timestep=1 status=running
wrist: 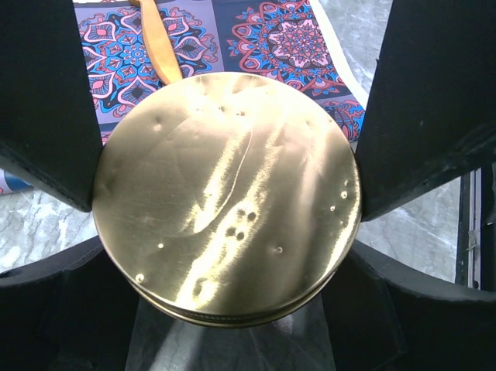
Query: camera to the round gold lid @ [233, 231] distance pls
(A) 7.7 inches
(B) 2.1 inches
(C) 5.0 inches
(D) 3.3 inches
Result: D
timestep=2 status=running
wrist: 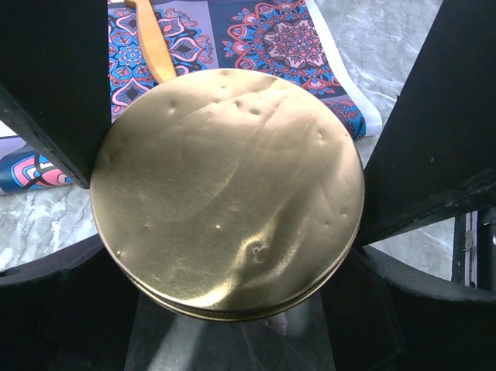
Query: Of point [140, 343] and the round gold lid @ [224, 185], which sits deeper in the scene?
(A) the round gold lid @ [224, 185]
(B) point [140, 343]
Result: B
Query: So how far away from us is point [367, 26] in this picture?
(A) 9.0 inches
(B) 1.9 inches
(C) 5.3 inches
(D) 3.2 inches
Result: A
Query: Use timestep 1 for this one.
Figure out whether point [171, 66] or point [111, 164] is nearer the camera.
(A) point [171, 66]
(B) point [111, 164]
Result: B
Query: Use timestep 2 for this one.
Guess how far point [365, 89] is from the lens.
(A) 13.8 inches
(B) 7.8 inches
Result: B
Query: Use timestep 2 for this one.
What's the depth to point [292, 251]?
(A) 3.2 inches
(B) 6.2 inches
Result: A
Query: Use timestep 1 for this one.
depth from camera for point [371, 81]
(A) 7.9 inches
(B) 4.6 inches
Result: A
